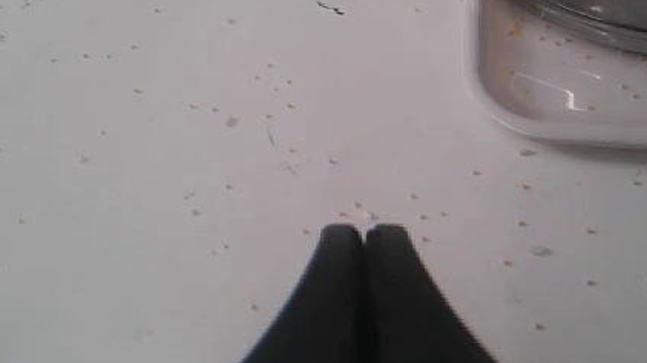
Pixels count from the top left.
### Relative to the white tray at (554, 86), is steering to the right a move toward or away from it?
toward

### If the photo were flipped horizontally, which side would the white tray at (554, 86) be on, left or right?
left

